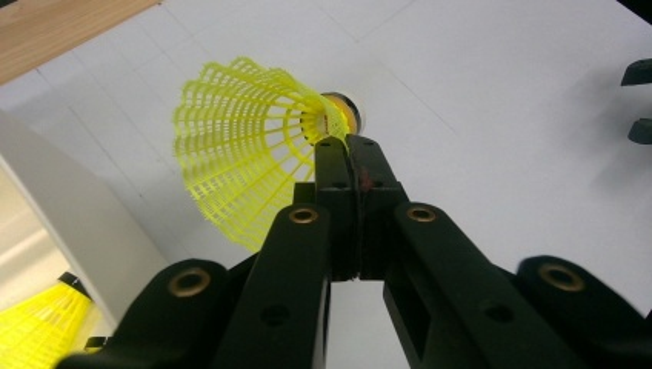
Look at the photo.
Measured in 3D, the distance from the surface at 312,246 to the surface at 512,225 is 27.1cm.
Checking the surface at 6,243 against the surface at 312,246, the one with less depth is the surface at 312,246.
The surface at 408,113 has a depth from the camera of 30.9cm.
